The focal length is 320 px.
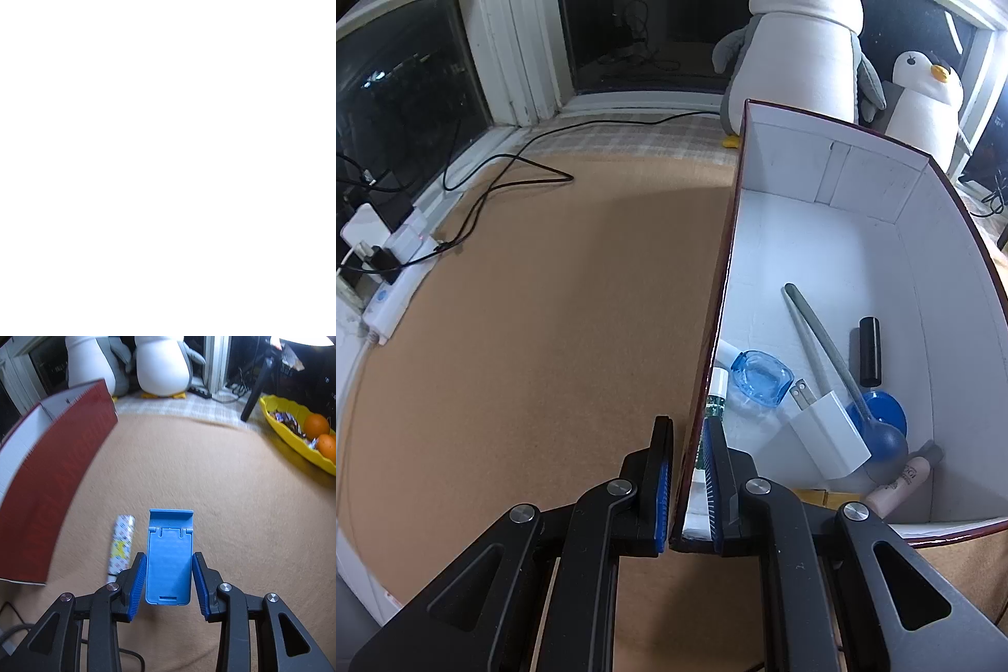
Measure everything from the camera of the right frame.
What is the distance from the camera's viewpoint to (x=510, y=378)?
214mm

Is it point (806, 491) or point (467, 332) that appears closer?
point (806, 491)

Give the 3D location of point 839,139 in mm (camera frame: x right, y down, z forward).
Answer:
(149, -181, 218)

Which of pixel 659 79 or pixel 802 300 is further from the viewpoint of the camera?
pixel 659 79

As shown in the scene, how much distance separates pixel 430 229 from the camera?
30.6cm

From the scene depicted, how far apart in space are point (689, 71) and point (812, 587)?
58.5cm

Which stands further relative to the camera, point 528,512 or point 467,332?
point 467,332

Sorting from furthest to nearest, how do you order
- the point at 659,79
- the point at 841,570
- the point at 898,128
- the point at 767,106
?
the point at 659,79
the point at 898,128
the point at 767,106
the point at 841,570

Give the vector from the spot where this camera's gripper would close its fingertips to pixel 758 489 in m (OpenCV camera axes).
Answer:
(0.016, 0.002, -0.056)

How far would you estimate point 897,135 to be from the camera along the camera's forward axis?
0.268 m

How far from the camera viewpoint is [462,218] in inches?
12.33

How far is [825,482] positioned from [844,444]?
39 millimetres

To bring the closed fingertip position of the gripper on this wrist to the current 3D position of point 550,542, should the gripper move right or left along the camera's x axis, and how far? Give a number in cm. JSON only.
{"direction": "left", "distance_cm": 3.7}

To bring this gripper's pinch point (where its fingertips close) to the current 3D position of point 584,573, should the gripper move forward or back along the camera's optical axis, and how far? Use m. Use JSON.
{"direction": "back", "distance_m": 0.080}

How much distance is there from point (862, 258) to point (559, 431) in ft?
0.960

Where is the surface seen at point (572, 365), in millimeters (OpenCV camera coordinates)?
(-71, 20, 217)

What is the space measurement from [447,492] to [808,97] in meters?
0.502

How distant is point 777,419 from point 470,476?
218mm

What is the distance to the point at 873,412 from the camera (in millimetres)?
174

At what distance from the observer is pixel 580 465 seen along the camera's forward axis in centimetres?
18.4

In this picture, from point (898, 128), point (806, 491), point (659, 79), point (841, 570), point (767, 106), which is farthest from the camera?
point (659, 79)

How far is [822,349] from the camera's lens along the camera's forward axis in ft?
0.697

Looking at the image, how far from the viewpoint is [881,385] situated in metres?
0.197

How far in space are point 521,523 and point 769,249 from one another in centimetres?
25.7

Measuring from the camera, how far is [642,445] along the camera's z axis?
18.9 centimetres

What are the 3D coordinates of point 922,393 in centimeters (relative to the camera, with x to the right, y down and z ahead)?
(19.7, 4.4, 19.0)

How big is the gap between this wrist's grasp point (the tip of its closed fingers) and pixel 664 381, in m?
0.080
